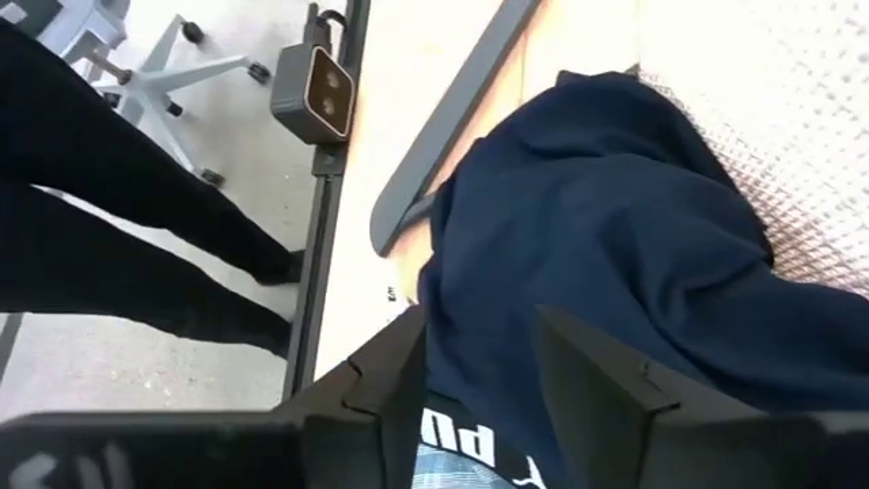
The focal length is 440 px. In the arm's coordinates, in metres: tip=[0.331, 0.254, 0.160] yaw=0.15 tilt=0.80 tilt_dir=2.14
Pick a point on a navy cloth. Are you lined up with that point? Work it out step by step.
Navy cloth: pixel (595, 223)
Where the gripper would land if lowered straight down: (524, 349)
Offset right in the image ≈ 0.030 m
Offset up in the image ≈ 0.034 m
Image right, in the arm's axes = (cos(yaw), sin(yaw)) = (cos(0.15), sin(0.15)) = (0.989, 0.149)
Image up, in the arm's axes = (-sin(yaw), cos(yaw)) = (-0.149, 0.989)
Move = offset right × image right + offset up × image up = 0.030 × (0.989, 0.149) + 0.034 × (-0.149, 0.989) = (0.025, 0.038) m
Goal = tip + move = (0.331, 0.254) + (0.025, 0.038) = (0.356, 0.292) m
Length of the move = √(0.025² + 0.038²) = 0.045 m
Lined up (within 0.02 m)? 0.045 ≥ 0.02, so no
